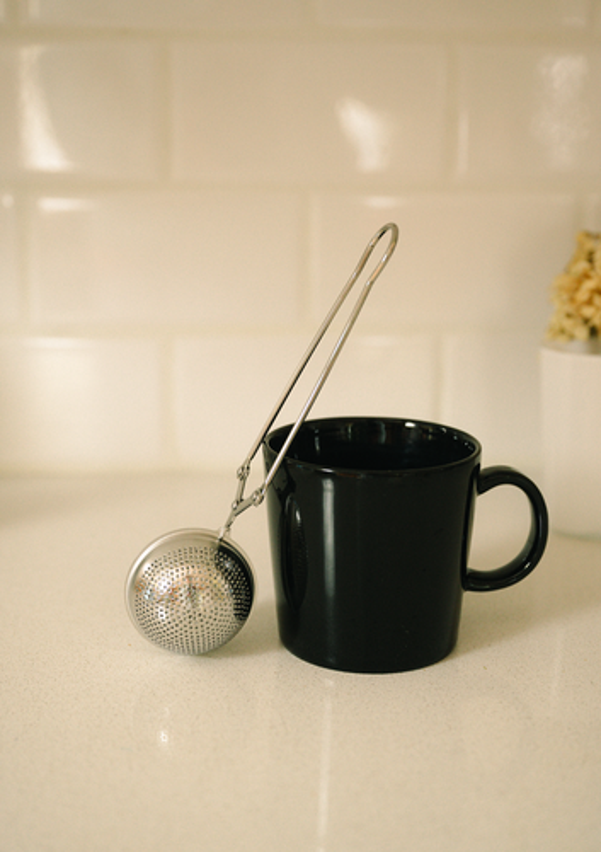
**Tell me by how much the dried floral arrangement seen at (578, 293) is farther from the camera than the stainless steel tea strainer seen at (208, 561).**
Approx. 11.9 centimetres

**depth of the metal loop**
Approx. 48.6 centimetres

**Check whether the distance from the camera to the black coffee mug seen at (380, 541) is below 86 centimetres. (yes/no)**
Yes

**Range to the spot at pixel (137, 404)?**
Approx. 70.3 centimetres

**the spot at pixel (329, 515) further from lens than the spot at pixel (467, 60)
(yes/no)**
No

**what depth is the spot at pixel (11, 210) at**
Approx. 67.8 centimetres

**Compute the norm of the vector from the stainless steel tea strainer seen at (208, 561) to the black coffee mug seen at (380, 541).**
Approx. 6.5 centimetres

